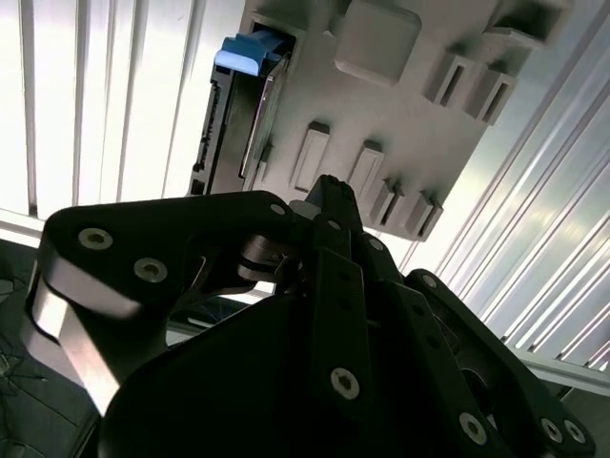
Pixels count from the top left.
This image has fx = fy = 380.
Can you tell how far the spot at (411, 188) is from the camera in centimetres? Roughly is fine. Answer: 33 cm
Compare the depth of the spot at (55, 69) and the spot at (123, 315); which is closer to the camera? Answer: the spot at (123, 315)
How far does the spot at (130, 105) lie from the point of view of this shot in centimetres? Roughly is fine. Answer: 30 cm
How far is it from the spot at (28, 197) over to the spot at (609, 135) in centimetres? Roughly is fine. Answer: 51 cm
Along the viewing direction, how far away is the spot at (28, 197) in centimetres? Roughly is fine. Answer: 35 cm
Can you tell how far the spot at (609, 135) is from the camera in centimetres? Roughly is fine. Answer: 31 cm
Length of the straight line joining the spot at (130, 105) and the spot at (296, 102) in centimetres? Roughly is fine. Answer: 14 cm
